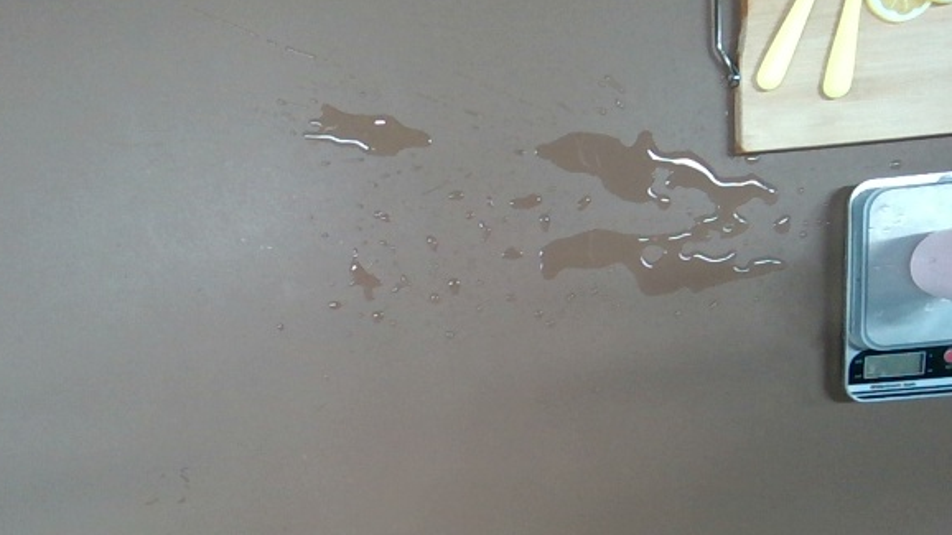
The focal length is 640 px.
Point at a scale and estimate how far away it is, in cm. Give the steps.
Pixel: (898, 236)
Opposite edges: (897, 178), (897, 399)
Apparent size = 399 - 178 = 221 px
True size ~ 20.2 cm
Depth = focal length * true size / apparent size = 640 * 20.2 / 221 = 58.5 cm
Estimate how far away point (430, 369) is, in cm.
62.5
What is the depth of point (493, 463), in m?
0.64
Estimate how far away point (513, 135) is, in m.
0.58
